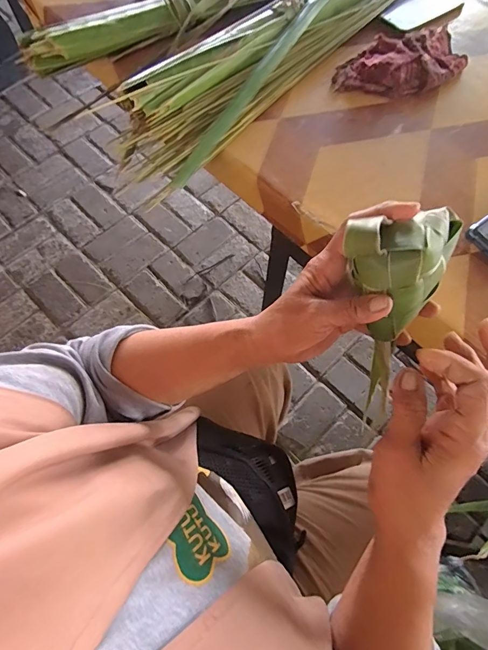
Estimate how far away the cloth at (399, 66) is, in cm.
58.7
